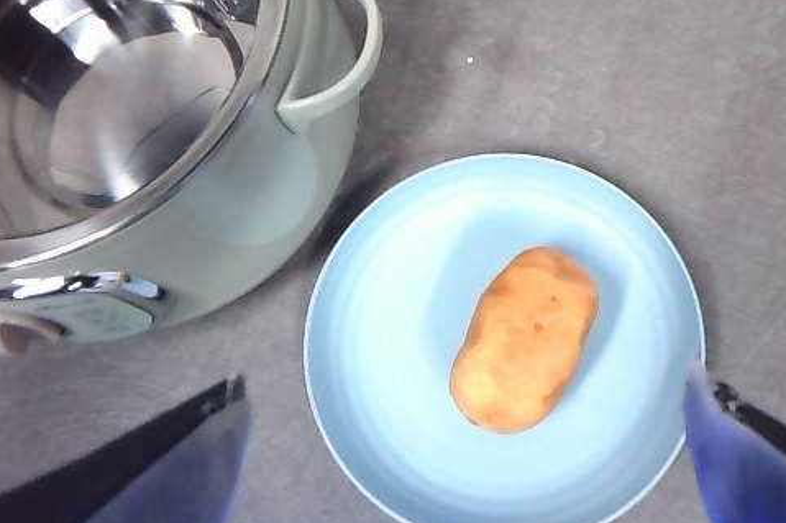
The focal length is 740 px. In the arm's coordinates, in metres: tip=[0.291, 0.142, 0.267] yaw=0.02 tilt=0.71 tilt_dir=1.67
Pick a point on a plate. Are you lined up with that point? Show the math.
Plate: pixel (404, 277)
Spot straight below the gripper: (501, 470)
Offset right in the image ≈ -0.052 m
Offset up in the image ≈ 0.100 m
Image right, in the arm's axes = (cos(yaw), sin(yaw)) = (cos(0.02), sin(0.02)) = (1.000, 0.020)
Image up, in the arm's axes = (-sin(yaw), cos(yaw)) = (-0.020, 1.000)
Move = offset right × image right + offset up × image up = -0.052 × (1.000, 0.020) + 0.100 × (-0.020, 1.000) = (-0.054, 0.099) m
Target = tip + move = (0.291, 0.142) + (-0.054, 0.099) = (0.237, 0.241) m
Length of the move = √((-0.054)² + 0.099²) = 0.113 m
Lined up (within 0.02 m)? 0.113 ≥ 0.02, so no
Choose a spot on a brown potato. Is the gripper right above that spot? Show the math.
Brown potato: pixel (535, 312)
Spot straight below the gripper: (501, 470)
Offset right in the image ≈ 0.017 m
Offset up in the image ≈ 0.067 m
Image right, in the arm's axes = (cos(yaw), sin(yaw)) = (cos(0.02), sin(0.02)) = (1.000, 0.020)
Image up, in the arm's axes = (-sin(yaw), cos(yaw)) = (-0.020, 1.000)
Move = offset right × image right + offset up × image up = 0.017 × (1.000, 0.020) + 0.067 × (-0.020, 1.000) = (0.016, 0.067) m
Target = tip + move = (0.291, 0.142) + (0.016, 0.067) = (0.307, 0.209) m
Length of the move = √(0.016² + 0.067²) = 0.069 m
Lined up (within 0.02 m)? 0.069 ≥ 0.02, so no
